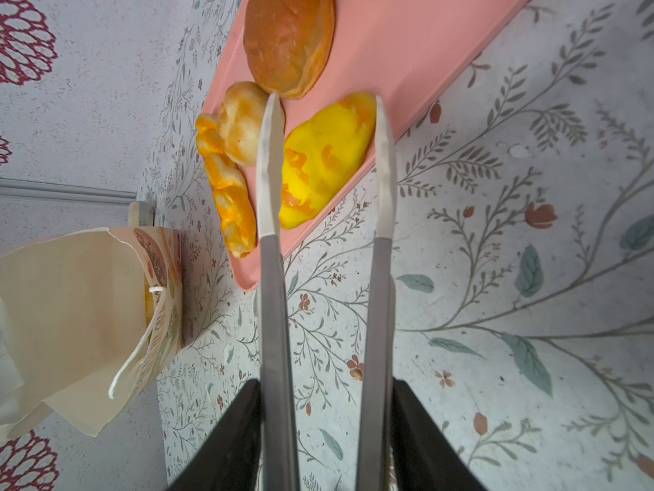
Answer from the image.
Say the depth of the yellow loaf at 325,156.
Looks like 190 mm.
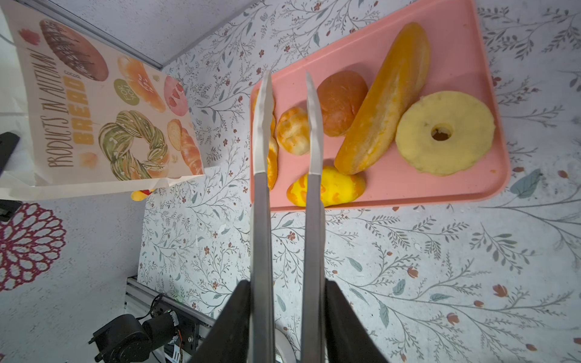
Say the depth of pixel 195,292.
Looks like 497 mm.
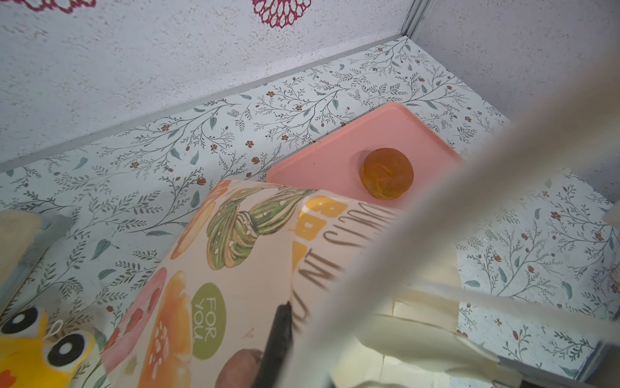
Say the depth of pixel 138,163.
Looks like 404 mm.
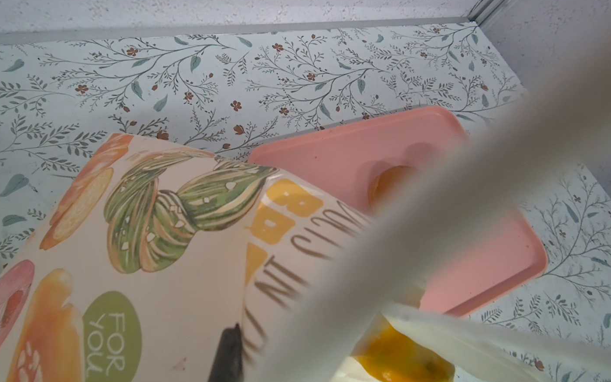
Say the depth of pixel 420,379.
Looks like 224 mm.
